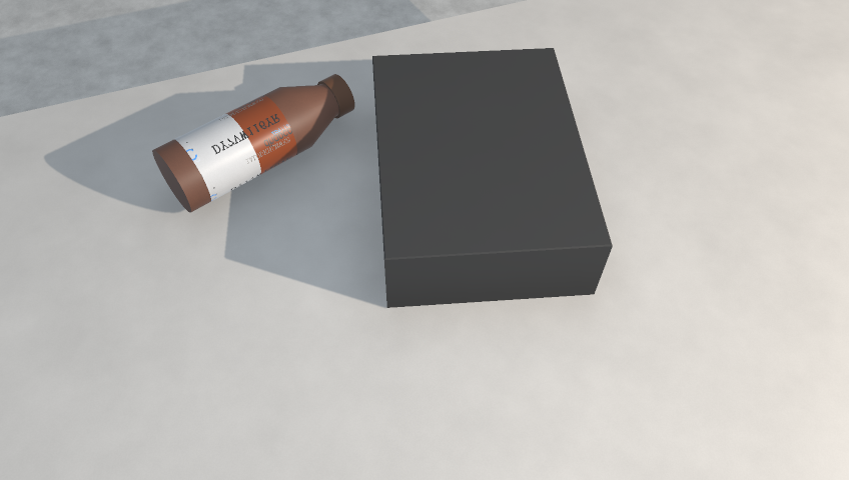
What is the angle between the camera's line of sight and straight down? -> 37°
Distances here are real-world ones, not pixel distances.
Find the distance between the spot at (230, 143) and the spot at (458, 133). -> 15.1 cm
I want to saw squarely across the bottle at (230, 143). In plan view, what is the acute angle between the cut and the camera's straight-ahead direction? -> 39°
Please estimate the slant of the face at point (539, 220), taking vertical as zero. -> 90°
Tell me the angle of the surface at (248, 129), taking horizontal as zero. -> 27°
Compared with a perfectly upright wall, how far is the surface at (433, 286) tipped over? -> 0°
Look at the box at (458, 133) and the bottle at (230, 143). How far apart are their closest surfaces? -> 1.5 cm
